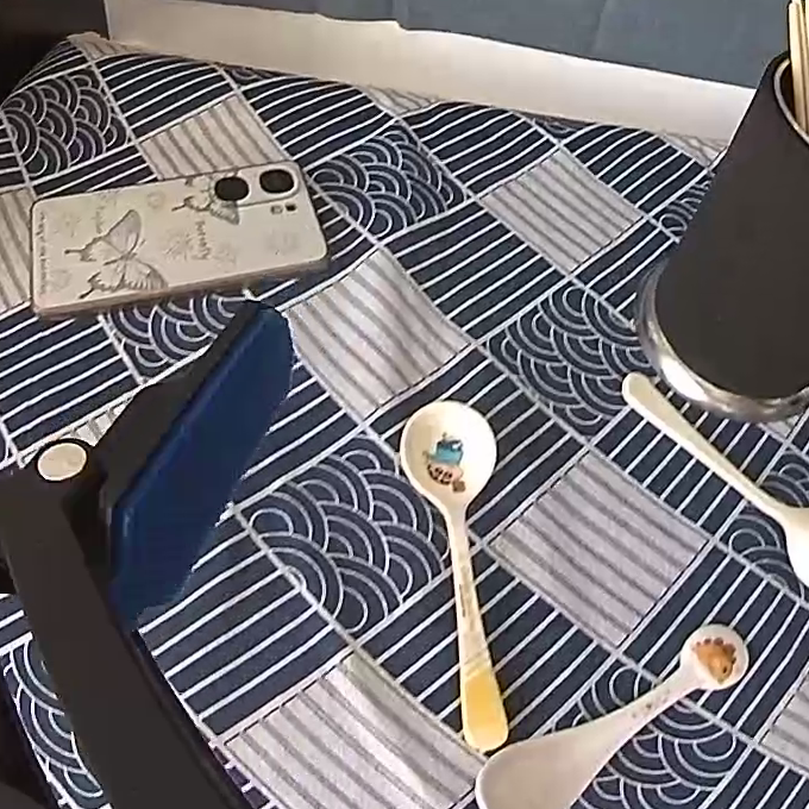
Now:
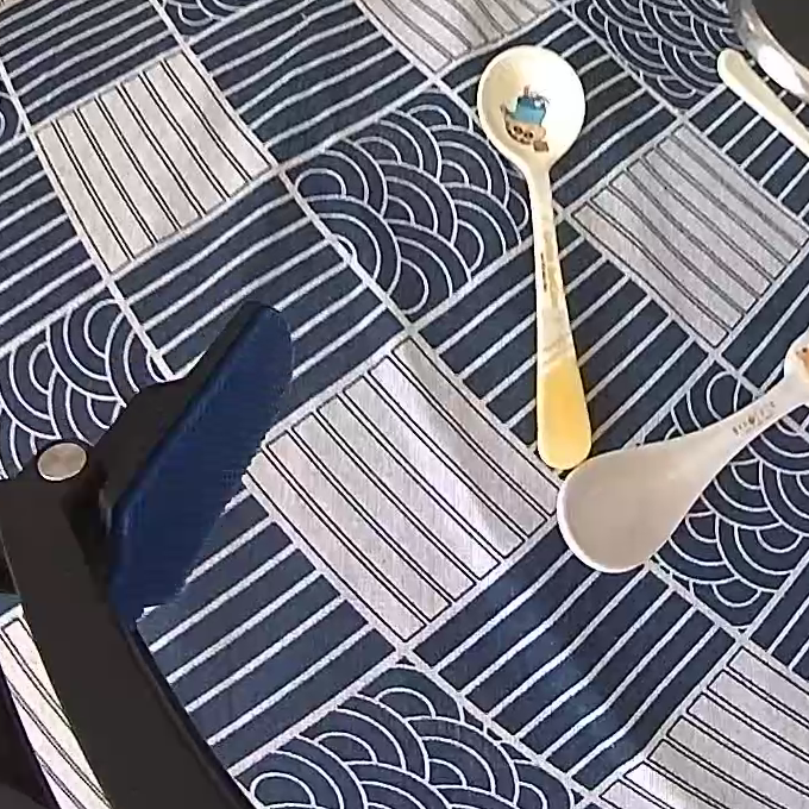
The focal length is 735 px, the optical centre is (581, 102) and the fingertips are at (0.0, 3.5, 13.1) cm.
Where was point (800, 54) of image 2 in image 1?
[700, 369]
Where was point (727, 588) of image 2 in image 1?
out of view
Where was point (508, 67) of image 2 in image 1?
[427, 418]
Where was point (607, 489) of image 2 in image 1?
[519, 769]
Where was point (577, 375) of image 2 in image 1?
[493, 680]
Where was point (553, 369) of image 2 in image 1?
[473, 677]
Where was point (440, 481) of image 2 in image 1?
[386, 759]
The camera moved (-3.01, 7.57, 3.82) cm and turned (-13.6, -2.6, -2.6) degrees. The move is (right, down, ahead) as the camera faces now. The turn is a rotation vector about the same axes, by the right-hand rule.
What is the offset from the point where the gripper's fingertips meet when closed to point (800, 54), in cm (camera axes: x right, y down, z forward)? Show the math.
In image 1: (700, 369)
Lens distortion: too large to triangulate
Depth ≈ 33.6 cm
Right of the camera ≈ 10.3 cm
Down from the camera ≈ -2.3 cm
Offset = (right, down, depth) − fingertips = (10.3, -2.3, 33.6) − (0.0, 3.5, 13.1) = (10.3, -5.8, 20.5) cm
Between the fingers? no
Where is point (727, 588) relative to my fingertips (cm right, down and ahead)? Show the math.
In image 1: out of view, so can't triangulate
Depth ≈ 19.7 cm
Right of the camera ≈ 4.8 cm
Down from the camera ≈ 15.8 cm
Offset = (right, down, depth) − fingertips = (4.8, 15.8, 19.7) − (0.0, 3.5, 13.1) = (4.8, 12.3, 6.6) cm
Between the fingers? no
